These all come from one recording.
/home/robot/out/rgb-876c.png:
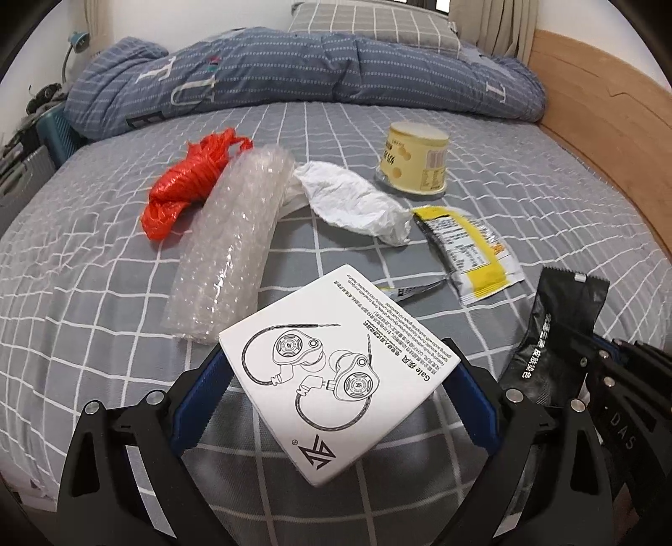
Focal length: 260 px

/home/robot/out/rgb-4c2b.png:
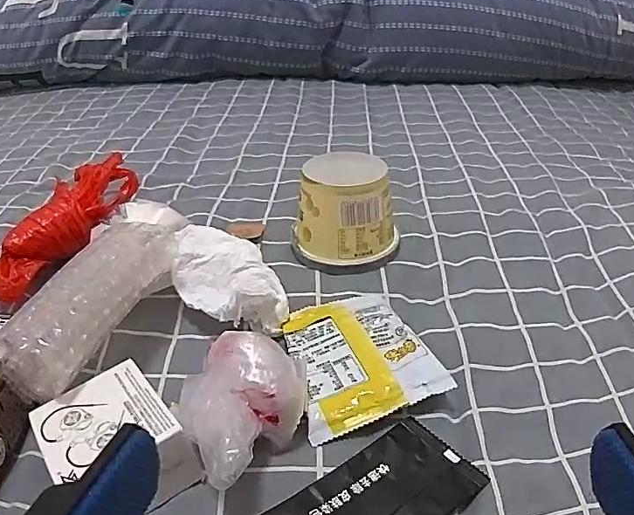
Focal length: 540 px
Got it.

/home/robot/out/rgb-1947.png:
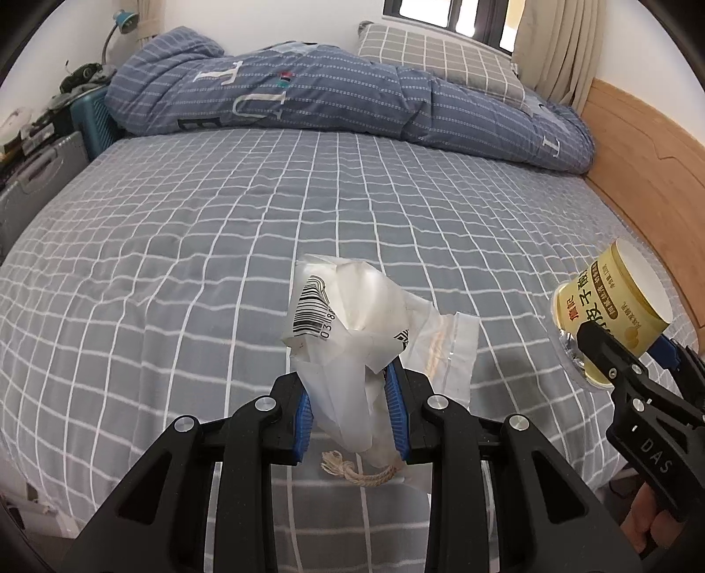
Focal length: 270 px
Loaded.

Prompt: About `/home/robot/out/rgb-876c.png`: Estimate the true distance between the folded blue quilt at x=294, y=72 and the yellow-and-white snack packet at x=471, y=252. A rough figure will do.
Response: 642 millimetres

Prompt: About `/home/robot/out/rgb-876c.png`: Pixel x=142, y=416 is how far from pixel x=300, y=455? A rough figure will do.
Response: 51 millimetres

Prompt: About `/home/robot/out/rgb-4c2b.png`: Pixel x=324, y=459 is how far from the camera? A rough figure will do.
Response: 272 millimetres

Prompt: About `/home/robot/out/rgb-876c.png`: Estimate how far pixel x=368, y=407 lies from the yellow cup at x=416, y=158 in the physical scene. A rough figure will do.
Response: 237 millimetres

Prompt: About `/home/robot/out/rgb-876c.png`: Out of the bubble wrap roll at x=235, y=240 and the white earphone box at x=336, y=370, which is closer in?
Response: the white earphone box

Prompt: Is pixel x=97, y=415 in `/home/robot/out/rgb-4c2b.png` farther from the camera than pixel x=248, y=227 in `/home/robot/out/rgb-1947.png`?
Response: no

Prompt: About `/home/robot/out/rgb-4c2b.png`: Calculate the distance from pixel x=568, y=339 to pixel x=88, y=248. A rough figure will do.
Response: 335 millimetres

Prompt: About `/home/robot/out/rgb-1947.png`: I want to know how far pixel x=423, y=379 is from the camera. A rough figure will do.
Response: 92 millimetres

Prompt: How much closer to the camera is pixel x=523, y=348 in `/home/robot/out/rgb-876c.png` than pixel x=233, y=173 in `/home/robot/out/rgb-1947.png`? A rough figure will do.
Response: 310 millimetres

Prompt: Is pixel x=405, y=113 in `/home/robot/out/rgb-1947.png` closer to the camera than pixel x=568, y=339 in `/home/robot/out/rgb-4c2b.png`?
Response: no

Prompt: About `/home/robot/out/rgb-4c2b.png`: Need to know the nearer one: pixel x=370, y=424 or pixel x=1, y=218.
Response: pixel x=370, y=424

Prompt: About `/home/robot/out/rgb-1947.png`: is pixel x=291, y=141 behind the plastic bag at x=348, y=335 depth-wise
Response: yes

